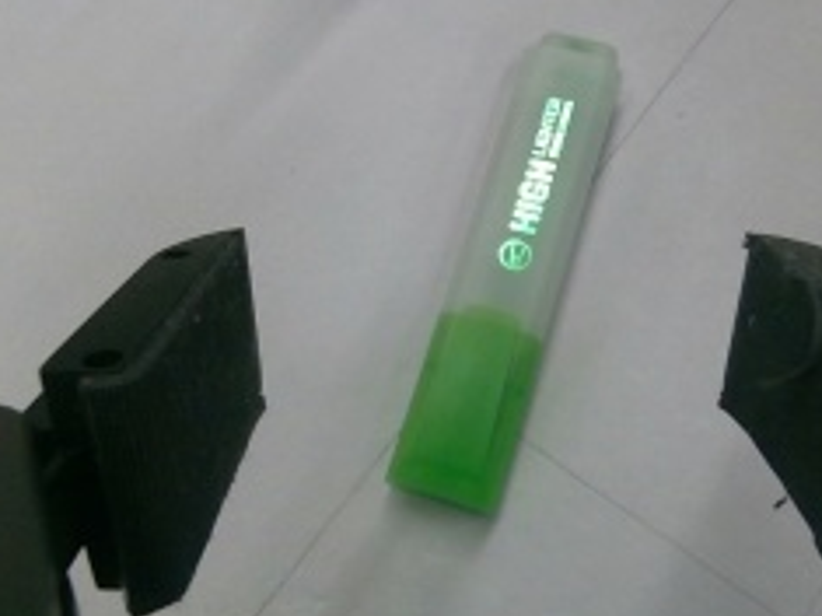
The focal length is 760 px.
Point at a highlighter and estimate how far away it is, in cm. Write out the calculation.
Location: (508, 288)
Edge pixels: (461, 254), (565, 286)
Apparent size = √((565 - 461)² + (286 - 254)²) = 109 px
Real size ≈ 2.5 cm
Distance = focal length × real size / apparent size = 760 × 2.5 / 109 = 17.4 cm
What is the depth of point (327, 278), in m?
0.19
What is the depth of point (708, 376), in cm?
17.4
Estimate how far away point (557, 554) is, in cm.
16.4
